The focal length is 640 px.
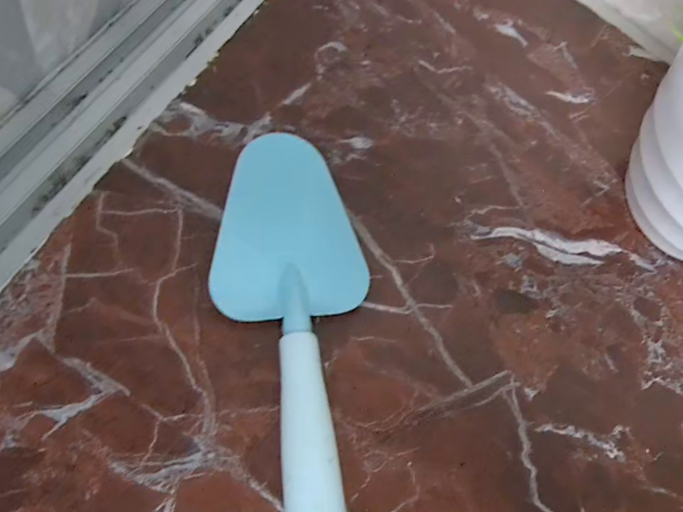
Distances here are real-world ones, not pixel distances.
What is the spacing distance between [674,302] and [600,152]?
108 millimetres

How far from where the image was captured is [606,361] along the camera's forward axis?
34.8cm

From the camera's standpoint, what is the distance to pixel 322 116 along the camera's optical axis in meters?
0.395

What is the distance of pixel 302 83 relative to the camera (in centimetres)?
40.3

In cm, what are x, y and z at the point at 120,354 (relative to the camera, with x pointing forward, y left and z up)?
(33.4, 9.2, -4.3)

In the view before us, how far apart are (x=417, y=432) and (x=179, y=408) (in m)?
0.107

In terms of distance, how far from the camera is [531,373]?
34.2 cm

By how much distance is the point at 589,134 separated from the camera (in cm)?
41.2

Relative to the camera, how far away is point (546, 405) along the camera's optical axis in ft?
1.100

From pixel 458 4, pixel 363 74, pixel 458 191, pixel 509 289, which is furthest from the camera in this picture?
pixel 458 4

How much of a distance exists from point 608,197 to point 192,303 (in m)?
0.249

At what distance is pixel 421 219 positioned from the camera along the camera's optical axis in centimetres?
37.5

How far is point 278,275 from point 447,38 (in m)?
0.194

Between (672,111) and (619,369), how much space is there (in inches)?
5.61

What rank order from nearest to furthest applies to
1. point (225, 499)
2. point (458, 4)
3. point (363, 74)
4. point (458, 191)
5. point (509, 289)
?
1. point (225, 499)
2. point (509, 289)
3. point (458, 191)
4. point (363, 74)
5. point (458, 4)

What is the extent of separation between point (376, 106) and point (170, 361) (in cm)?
17.5

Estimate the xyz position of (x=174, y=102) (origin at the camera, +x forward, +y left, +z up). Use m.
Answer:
(0.389, 0.078, 0.074)

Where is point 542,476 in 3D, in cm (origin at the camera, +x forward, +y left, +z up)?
(31.9, -10.4, -11.0)

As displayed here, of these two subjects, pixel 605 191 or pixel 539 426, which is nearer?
pixel 539 426

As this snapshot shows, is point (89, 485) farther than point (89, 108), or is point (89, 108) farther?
point (89, 108)

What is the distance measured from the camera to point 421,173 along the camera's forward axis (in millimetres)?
387

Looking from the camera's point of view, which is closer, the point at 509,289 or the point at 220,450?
the point at 220,450

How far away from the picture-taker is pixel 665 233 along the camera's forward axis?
35.9 cm
